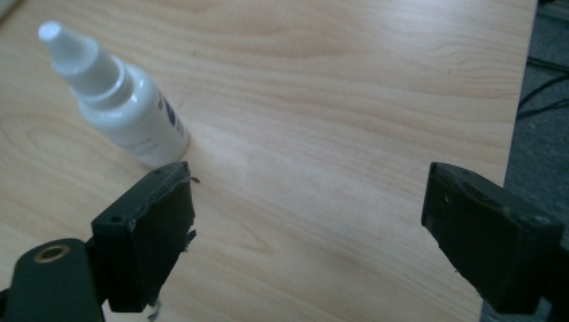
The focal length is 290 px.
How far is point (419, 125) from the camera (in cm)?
16.3
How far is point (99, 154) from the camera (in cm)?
16.0
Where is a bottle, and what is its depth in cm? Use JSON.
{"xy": [121, 101], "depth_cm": 10.8}
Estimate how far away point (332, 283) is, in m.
0.135
